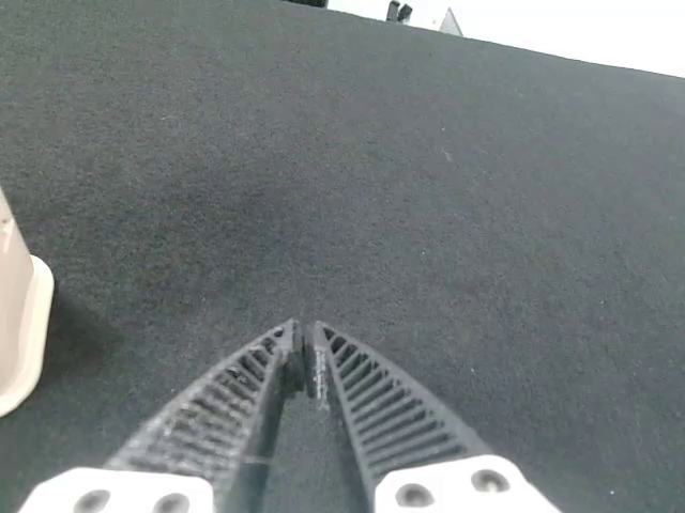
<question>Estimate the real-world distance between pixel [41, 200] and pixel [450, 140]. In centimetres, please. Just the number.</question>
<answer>25.3</answer>
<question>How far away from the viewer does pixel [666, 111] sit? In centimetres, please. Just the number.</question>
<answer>43.1</answer>
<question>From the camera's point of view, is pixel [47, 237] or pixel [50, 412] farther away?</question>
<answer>pixel [47, 237]</answer>
